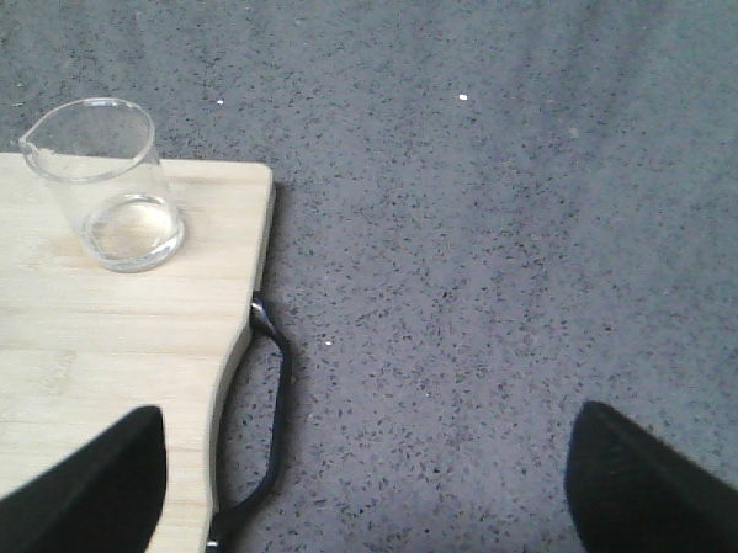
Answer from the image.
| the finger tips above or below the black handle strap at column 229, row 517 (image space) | above |
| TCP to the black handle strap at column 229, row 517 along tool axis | 0.072 metres |
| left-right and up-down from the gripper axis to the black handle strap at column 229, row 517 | left by 0.051 metres; down by 0.080 metres |
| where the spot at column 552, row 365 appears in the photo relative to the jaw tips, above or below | above |
